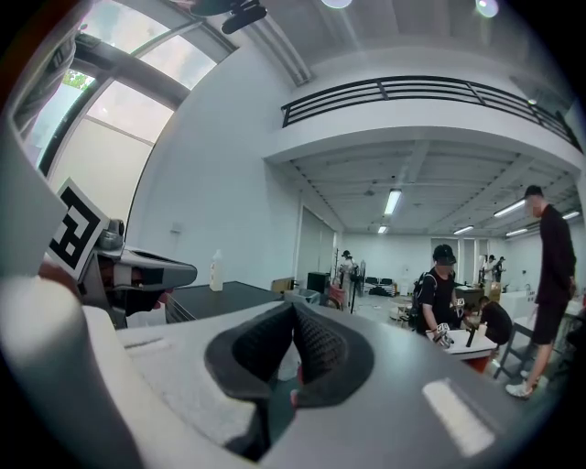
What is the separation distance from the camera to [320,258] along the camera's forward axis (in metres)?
4.297

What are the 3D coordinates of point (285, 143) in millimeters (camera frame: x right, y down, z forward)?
(-119, -1169, 1576)

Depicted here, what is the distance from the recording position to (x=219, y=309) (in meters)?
0.556

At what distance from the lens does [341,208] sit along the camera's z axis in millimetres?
4060

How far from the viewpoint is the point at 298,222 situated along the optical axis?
8.718 ft

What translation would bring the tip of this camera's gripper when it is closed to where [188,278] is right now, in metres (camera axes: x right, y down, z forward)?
(-0.136, 0.005, 0.048)

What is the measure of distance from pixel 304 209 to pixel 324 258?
2.197 meters

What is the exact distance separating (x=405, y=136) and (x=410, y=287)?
5.696 meters

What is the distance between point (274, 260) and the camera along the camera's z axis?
2029mm

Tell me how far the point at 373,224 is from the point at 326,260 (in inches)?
92.77

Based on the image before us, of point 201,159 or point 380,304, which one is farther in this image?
point 380,304

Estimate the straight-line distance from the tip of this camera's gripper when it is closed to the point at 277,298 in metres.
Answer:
0.822

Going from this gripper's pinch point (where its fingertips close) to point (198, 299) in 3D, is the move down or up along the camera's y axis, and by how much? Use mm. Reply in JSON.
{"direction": "down", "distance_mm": 284}

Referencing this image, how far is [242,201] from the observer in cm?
148.8

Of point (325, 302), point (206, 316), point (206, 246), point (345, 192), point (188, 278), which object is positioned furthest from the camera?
point (345, 192)

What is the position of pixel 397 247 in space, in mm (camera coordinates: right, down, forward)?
(4173, 521, 4826)

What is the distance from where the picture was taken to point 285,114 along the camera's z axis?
2.003 meters

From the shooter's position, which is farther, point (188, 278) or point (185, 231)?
point (185, 231)

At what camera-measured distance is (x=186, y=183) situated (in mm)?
951

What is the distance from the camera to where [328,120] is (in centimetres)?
130.9

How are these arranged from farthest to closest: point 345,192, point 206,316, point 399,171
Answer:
point 345,192, point 399,171, point 206,316

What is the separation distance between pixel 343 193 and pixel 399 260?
399.1 cm

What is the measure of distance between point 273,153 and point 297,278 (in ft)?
8.110

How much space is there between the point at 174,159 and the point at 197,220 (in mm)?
551

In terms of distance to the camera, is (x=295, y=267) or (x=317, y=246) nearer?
(x=295, y=267)

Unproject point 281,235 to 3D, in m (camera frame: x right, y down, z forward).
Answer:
(-0.206, 0.016, 2.181)

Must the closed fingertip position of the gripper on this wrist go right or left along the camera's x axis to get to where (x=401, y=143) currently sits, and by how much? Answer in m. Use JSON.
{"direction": "right", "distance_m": 1.373}
